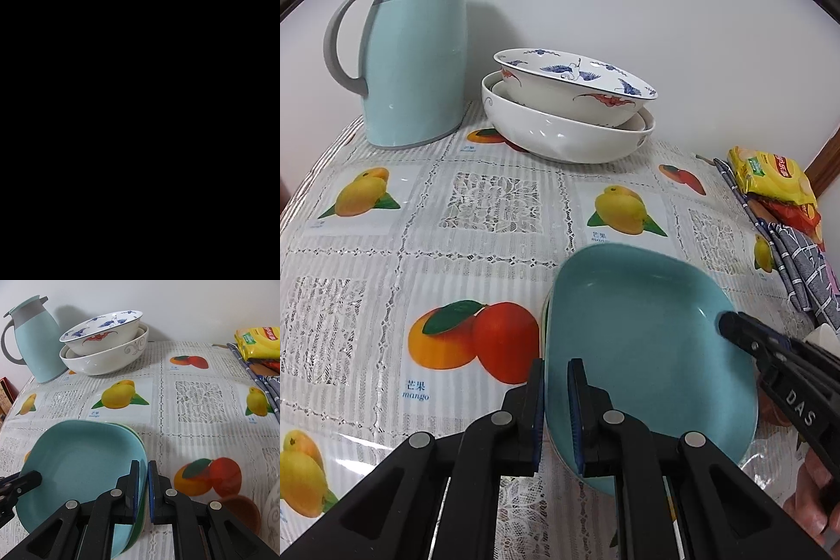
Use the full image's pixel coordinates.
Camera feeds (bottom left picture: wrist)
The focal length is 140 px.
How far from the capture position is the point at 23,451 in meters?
0.198

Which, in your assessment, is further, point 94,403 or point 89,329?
point 89,329

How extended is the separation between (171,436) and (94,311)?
0.383 m

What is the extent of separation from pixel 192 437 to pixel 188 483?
0.060 m

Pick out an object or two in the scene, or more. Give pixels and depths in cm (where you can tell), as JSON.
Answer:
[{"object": "stacked bowls", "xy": [106, 346], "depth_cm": 22.3}, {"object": "green plate", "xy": [140, 518]}]

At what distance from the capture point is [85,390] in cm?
26.1

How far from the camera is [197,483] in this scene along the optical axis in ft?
0.457

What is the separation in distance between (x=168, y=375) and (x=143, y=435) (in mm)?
128

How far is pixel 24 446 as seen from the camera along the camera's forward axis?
204mm

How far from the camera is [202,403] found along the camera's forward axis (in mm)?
205

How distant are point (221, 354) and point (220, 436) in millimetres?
248

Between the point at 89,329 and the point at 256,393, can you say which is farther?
the point at 89,329

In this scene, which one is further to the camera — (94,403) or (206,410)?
(94,403)

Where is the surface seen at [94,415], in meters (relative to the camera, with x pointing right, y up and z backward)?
(-0.070, 0.007, -0.213)

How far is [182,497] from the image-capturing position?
70 mm

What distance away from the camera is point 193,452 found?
16.3cm

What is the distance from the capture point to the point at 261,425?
0.168 meters

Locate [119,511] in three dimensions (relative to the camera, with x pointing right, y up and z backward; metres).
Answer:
(-0.011, -0.047, -0.063)
